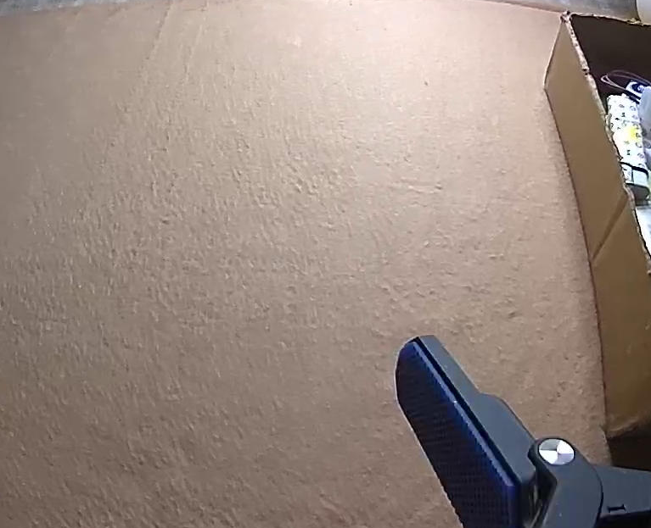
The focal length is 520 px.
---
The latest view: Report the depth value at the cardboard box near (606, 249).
10.2 in
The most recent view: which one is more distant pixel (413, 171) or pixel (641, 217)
pixel (413, 171)
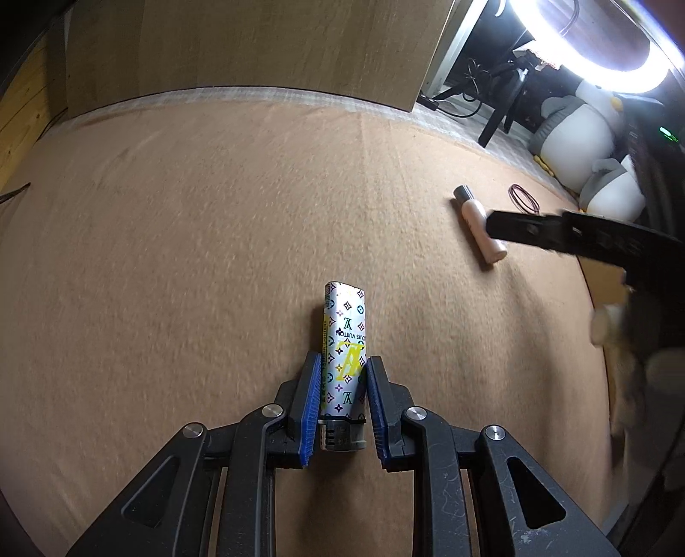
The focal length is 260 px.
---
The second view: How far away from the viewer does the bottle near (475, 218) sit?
7.3 in
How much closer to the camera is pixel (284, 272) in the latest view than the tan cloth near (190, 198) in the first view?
6.2 in
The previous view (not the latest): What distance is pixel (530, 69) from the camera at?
14.3 in
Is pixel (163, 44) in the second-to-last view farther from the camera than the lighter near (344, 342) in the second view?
yes
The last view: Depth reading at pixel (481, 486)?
2.1 in
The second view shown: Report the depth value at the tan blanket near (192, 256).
5.3 in
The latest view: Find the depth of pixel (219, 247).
5.6 in
